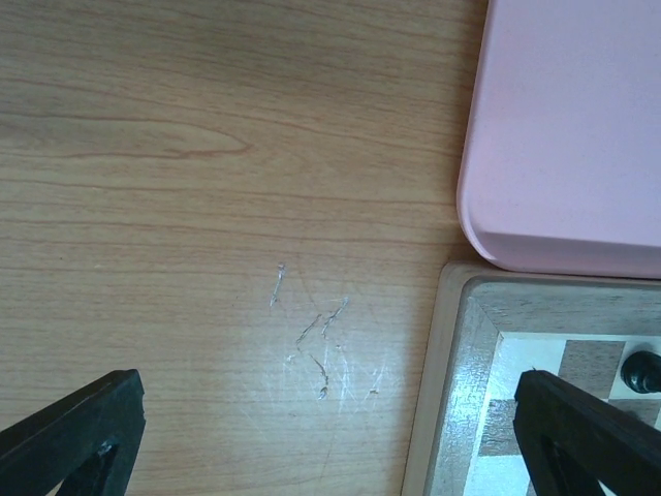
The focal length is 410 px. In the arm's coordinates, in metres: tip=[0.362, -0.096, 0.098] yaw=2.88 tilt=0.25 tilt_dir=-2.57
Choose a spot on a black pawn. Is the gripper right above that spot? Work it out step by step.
Black pawn: pixel (641, 369)
Spot straight below the gripper: (296, 282)
Gap right in the image ≈ 0.153 m
Gap up in the image ≈ -0.040 m
Image right, in the arm's axes = (cos(yaw), sin(yaw)) = (cos(2.88), sin(2.88)) = (-0.966, 0.259)
Image up, in the arm's axes = (-sin(yaw), cos(yaw)) = (-0.259, -0.966)
Move = gap right × image right + gap up × image up = 0.153 × (-0.966, 0.259) + (-0.040) × (-0.259, -0.966) = (-0.137, 0.078) m
Target = tip + move = (0.362, -0.096) + (-0.137, 0.078) = (0.225, -0.018) m
Length of the move = √((-0.137)² + 0.078²) = 0.158 m
Lined up (within 0.02 m)? 0.158 ≥ 0.02, so no
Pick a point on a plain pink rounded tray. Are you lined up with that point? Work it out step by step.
Plain pink rounded tray: pixel (559, 196)
Spot straight below the gripper: (296, 282)
Gap right in the image ≈ 0.120 m
Gap up in the image ≈ 0.035 m
Image right, in the arm's axes = (cos(yaw), sin(yaw)) = (cos(2.88), sin(2.88)) = (-0.966, 0.259)
Image up, in the arm's axes = (-sin(yaw), cos(yaw)) = (-0.259, -0.966)
Move = gap right × image right + gap up × image up = 0.120 × (-0.966, 0.259) + 0.035 × (-0.259, -0.966) = (-0.125, -0.003) m
Target = tip + move = (0.362, -0.096) + (-0.125, -0.003) = (0.237, -0.099) m
Length of the move = √((-0.125)² + (-0.003)²) = 0.125 m
Lined up (within 0.02 m)? 0.125 ≥ 0.02, so no
